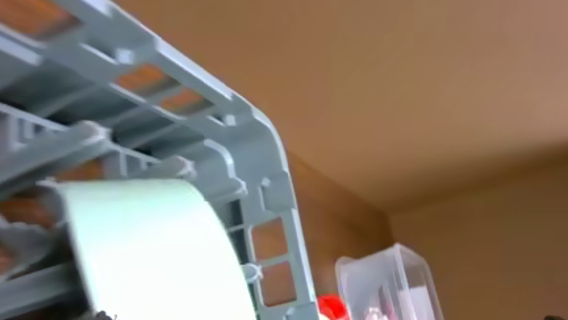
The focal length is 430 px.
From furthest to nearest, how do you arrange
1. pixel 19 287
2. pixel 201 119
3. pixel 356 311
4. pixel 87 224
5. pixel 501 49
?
pixel 356 311 > pixel 501 49 > pixel 201 119 > pixel 19 287 > pixel 87 224

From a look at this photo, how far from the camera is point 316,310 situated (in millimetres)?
274

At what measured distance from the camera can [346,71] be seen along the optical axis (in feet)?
1.51

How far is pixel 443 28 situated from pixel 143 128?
29.9 centimetres

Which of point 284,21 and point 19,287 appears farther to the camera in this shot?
point 284,21

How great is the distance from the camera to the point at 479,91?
555 millimetres

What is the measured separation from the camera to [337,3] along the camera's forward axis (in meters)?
0.36

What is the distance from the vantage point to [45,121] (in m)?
0.24

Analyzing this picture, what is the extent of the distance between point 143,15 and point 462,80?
0.37 meters

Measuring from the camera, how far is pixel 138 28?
205 millimetres

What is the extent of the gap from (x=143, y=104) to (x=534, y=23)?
397 mm

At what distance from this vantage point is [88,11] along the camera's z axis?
0.625 ft

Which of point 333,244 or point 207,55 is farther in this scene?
point 333,244

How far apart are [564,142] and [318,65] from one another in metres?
0.66

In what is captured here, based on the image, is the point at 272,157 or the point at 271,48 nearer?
the point at 272,157

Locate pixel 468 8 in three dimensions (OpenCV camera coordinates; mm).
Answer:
(172, -141, 389)

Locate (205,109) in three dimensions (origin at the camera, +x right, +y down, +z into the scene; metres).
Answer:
(-0.048, -0.031, 0.275)

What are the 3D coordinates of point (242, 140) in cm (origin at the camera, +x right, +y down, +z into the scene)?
(-2.9, -1.4, 31.3)

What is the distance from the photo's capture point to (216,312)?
0.14 m

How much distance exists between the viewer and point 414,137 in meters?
0.67

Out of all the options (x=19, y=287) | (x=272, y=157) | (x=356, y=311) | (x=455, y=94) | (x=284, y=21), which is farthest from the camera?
(x=356, y=311)

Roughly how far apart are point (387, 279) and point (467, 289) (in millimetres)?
575

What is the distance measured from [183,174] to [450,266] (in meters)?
1.02
